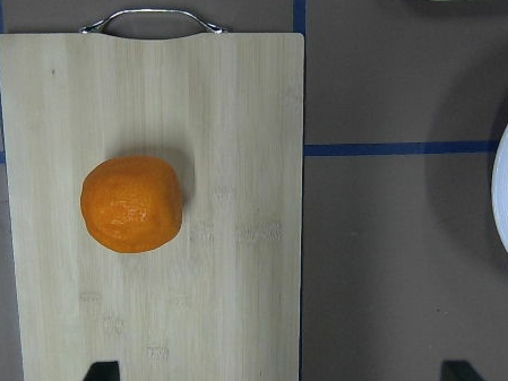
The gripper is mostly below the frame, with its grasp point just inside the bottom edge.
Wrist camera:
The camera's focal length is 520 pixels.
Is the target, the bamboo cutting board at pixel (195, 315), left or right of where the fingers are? Easy: left.
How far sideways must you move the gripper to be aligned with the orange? It's 0.085 meters left.
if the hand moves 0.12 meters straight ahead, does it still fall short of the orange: yes
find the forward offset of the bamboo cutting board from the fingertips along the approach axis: 0.282 meters or so.
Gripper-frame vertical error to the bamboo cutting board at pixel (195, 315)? Go 0.084 meters down.
